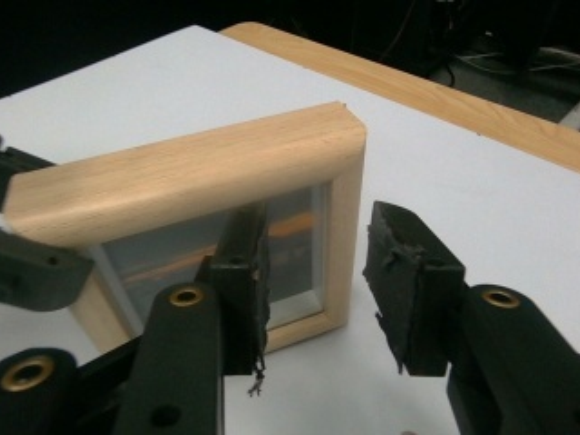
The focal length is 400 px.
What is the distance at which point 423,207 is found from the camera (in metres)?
0.284

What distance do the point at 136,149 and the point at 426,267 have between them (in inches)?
4.17

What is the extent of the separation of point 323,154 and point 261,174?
0.023 m

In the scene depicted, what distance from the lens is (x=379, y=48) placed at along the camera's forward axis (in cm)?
143.0

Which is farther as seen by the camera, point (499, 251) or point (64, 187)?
point (499, 251)

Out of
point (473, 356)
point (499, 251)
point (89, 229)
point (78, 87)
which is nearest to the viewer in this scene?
point (473, 356)

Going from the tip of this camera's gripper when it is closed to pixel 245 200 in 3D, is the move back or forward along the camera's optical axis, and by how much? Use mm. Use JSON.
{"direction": "forward", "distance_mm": 22}

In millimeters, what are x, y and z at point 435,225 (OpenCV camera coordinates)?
(99, 6, 271)

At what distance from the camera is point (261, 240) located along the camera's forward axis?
8.8cm

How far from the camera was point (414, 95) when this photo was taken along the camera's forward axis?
434 mm

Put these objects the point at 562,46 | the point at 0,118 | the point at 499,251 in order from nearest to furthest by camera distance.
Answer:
the point at 499,251, the point at 0,118, the point at 562,46

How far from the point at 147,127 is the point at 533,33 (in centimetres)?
168.1

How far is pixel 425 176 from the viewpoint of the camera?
308mm

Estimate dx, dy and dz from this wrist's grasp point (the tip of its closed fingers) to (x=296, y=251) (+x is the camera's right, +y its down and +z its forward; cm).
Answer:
(-0.3, 0.8, 6.3)

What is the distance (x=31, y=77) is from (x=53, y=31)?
0.307 feet

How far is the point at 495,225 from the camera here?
271 millimetres

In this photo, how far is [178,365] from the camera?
55mm

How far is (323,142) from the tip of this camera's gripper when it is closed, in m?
0.040

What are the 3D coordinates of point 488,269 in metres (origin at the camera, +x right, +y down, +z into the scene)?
(0.122, 0.032, 0.245)

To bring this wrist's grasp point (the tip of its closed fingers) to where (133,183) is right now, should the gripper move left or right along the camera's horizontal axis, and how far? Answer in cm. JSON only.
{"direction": "left", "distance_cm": 5.5}

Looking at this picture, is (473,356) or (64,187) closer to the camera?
(473,356)

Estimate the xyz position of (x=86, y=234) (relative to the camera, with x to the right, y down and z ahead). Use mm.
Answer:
(-62, 5, 118)

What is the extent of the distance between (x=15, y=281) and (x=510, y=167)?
33.0 cm

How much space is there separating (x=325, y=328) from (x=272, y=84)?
290 millimetres

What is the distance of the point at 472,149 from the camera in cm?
33.1

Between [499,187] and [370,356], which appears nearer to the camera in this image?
[370,356]

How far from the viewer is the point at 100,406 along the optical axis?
0.209 ft
